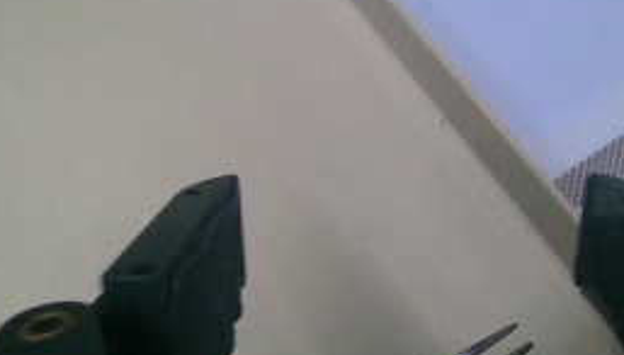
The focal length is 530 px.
Query: i need the depth for the point at (343, 353)
Measure in metres. Return JSON.
Result: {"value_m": 0.147}
Query: distance from camera to the point at (450, 40), in metres? Return JSON.
Result: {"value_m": 0.190}
Query: What's farther from the viewpoint: the point at (583, 79) or the point at (13, 336)? Return JSON.
Result: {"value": "point at (583, 79)"}
Query: the camera and the point at (409, 137) more than 0.11 m apart? Return JSON.
Result: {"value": true}
